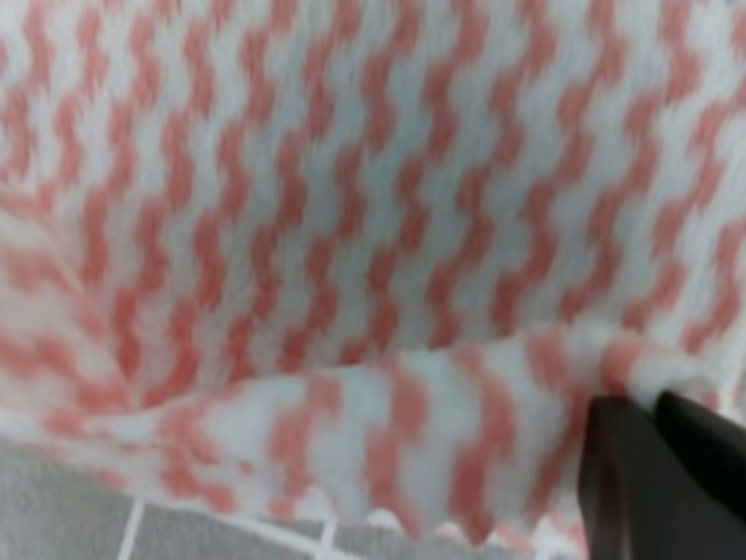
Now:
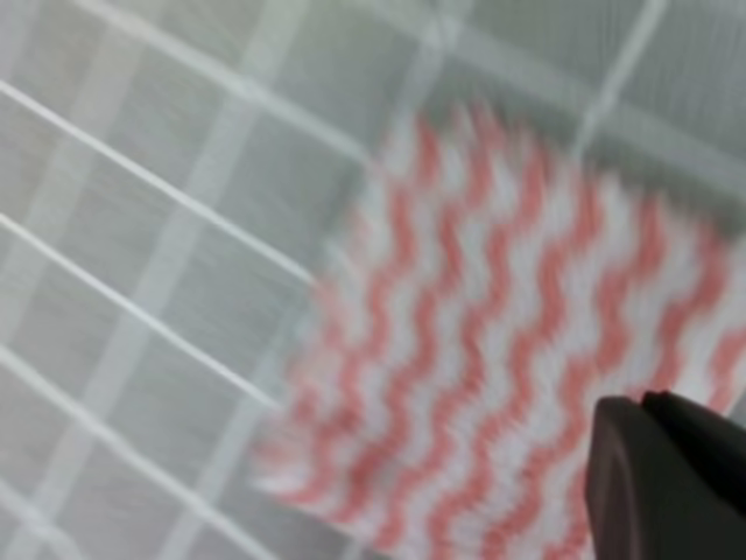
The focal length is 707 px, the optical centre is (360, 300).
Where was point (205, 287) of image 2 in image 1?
out of view
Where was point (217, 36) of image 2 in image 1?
out of view
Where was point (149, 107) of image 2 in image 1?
out of view
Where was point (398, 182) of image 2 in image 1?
out of view
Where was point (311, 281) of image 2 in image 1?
out of view
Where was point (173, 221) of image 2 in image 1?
out of view
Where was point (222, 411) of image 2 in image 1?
out of view
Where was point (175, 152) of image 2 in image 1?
out of view
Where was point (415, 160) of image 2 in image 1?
out of view
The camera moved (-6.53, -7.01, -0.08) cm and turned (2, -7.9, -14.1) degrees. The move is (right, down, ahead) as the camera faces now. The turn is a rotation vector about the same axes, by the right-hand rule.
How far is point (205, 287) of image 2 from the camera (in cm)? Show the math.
Same point in image 1: out of view, so can't triangulate
Depth ≈ 22.1 cm
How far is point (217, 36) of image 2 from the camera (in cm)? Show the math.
Same point in image 1: out of view, so can't triangulate
Depth ≈ 22.4 cm
